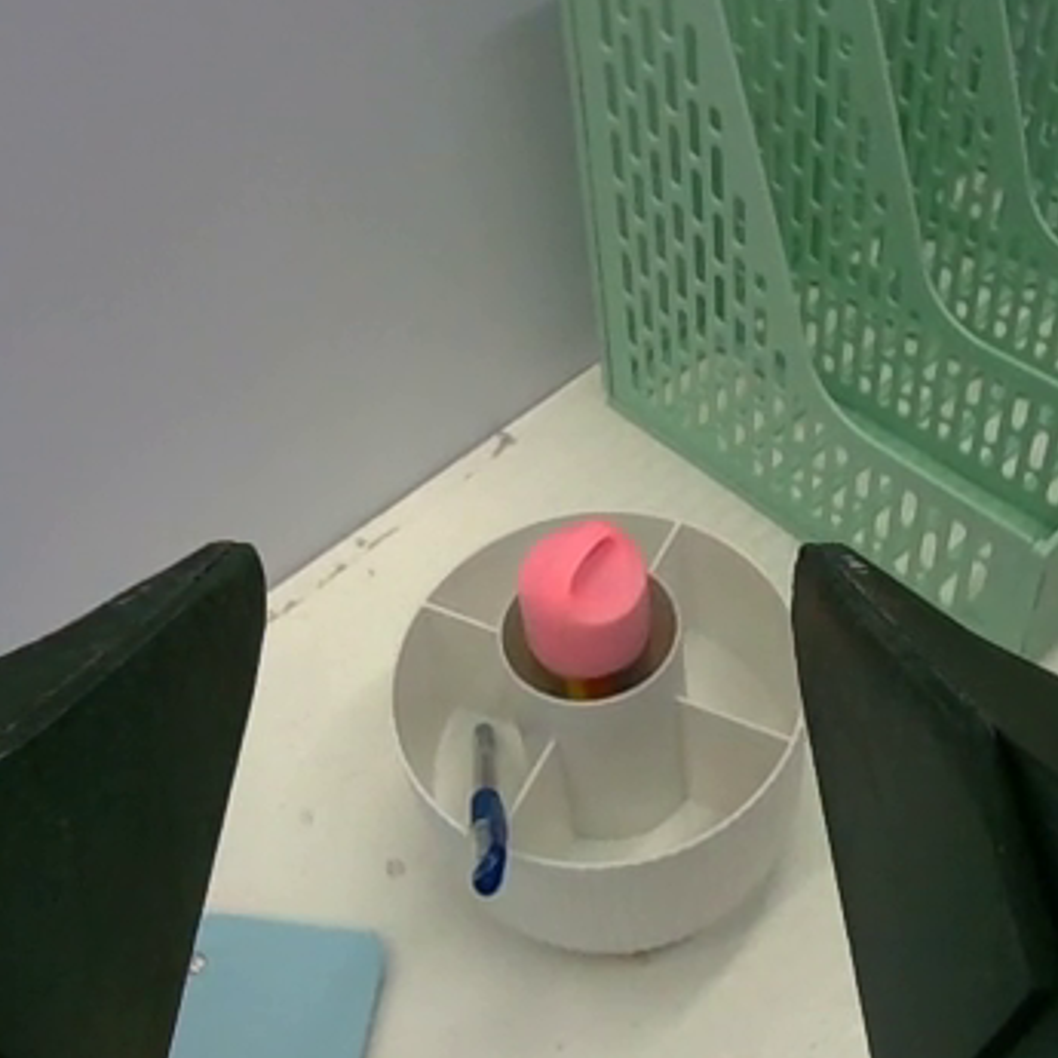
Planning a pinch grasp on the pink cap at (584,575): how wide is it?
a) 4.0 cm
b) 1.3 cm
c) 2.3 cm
a
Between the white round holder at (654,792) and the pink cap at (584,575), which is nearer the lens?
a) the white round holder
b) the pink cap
b
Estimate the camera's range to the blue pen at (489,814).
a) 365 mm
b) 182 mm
a
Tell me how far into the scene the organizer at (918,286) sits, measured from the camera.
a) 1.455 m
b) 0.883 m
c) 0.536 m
c
